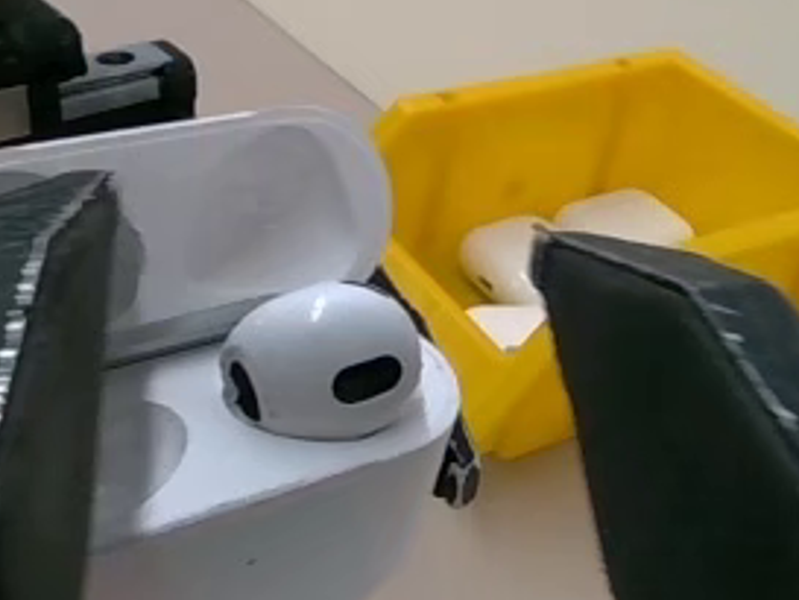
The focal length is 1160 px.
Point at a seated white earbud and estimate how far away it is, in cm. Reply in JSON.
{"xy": [320, 364], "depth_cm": 10.8}
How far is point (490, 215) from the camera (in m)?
0.43
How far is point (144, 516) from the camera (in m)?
0.10
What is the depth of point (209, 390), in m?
0.12
